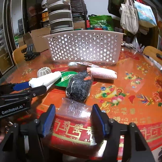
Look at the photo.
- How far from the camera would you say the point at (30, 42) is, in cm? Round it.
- 44 cm
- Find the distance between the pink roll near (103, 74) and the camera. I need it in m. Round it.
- 0.18 m
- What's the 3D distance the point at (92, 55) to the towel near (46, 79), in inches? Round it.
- 7 in
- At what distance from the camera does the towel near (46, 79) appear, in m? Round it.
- 0.16 m
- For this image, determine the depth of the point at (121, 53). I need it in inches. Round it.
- 16 in
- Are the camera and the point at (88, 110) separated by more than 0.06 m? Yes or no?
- yes
